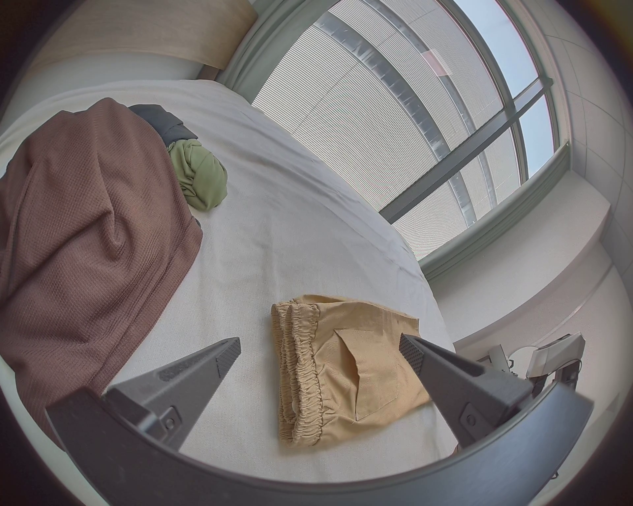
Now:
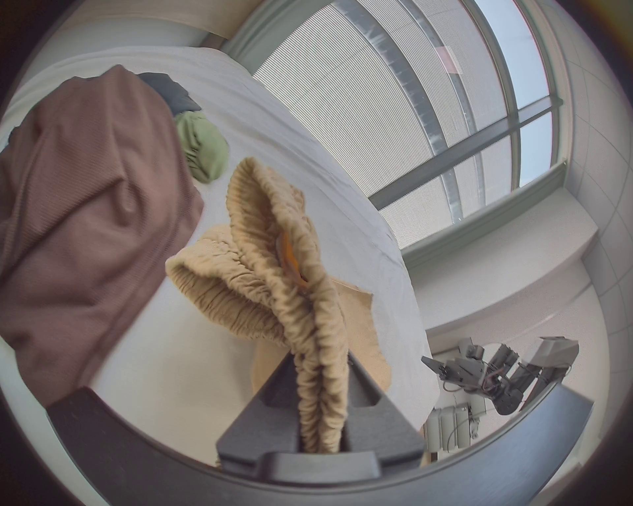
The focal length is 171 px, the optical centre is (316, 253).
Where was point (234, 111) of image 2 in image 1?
[233, 139]
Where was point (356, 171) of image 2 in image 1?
[363, 187]
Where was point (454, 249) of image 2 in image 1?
[473, 254]
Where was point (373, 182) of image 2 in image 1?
[382, 196]
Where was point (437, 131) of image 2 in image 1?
[438, 137]
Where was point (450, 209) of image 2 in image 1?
[463, 213]
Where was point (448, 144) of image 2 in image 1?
[450, 148]
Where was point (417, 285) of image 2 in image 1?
[439, 297]
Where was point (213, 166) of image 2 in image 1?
[210, 194]
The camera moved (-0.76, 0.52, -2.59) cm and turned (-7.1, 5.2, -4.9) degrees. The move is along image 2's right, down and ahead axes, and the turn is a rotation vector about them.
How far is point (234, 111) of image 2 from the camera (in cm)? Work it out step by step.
In image 1: (233, 139)
Lens distortion: too large to triangulate
Depth by eye ≈ 33.7 cm
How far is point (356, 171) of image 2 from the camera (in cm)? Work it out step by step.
In image 1: (363, 187)
Lens distortion: too large to triangulate
Depth by eye ≈ 128.8 cm
